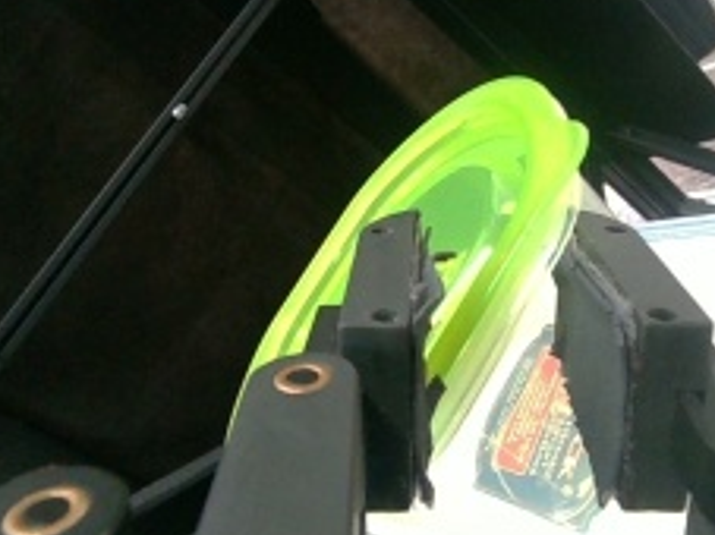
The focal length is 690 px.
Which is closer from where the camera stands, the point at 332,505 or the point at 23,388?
the point at 332,505

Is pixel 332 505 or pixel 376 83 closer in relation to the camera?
pixel 332 505

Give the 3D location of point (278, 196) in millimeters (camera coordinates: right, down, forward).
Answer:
(-143, -134, 1300)

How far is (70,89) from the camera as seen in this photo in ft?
3.722

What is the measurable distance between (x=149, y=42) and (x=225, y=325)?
506 millimetres

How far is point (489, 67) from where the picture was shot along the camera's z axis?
1.444 metres

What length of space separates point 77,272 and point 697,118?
126.0 cm

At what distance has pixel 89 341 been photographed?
1.162 meters

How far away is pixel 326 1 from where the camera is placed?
1.337 m

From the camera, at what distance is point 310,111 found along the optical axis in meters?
1.334

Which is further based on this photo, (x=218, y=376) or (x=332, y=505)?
(x=218, y=376)

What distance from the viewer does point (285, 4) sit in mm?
1302

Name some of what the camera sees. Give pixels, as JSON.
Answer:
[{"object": "cup", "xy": [508, 372]}, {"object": "green lid", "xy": [483, 221]}]

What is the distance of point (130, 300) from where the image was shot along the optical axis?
1183mm

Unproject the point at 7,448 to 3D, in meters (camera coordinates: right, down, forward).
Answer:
(-0.528, 0.275, 1.124)

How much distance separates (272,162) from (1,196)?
0.438 meters

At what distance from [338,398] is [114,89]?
1204 mm

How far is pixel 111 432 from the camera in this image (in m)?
1.190
